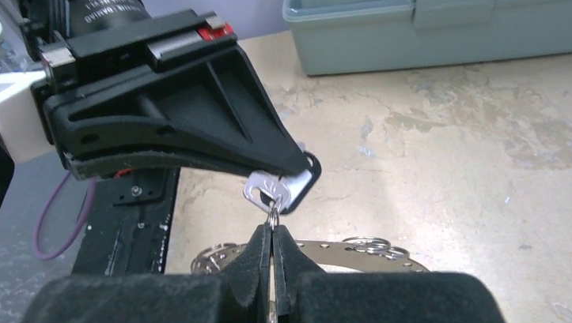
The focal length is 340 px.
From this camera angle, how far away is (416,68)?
0.519 m

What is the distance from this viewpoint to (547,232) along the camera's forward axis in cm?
33.7

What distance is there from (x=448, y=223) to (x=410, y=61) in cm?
25.2

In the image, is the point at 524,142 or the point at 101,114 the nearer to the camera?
the point at 101,114

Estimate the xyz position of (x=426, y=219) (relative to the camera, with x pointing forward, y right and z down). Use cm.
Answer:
(36.6, 14.9, 6.1)

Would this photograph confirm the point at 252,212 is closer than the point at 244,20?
Yes

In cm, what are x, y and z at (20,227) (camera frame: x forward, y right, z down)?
(44.2, -35.4, 8.8)

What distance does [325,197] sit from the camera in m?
0.404

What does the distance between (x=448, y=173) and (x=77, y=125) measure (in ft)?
1.240

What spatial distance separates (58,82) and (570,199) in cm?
44.5

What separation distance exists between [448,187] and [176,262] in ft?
1.039

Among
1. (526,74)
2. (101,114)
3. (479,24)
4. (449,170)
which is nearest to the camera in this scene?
(101,114)

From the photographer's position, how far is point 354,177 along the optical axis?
0.415m

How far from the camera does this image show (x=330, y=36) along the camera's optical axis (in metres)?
0.472

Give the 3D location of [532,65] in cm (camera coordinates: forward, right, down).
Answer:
(48.4, 34.5, -13.5)

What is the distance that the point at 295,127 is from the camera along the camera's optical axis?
0.485m

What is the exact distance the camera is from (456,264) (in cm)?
33.2

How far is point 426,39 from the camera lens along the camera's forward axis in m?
0.465

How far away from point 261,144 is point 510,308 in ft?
0.903

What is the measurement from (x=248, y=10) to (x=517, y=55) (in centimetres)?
45.0

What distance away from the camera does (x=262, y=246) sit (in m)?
0.111

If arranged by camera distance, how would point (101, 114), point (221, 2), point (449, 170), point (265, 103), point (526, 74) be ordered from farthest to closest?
point (221, 2) > point (526, 74) > point (449, 170) > point (265, 103) > point (101, 114)

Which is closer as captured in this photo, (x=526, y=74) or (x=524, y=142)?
(x=524, y=142)
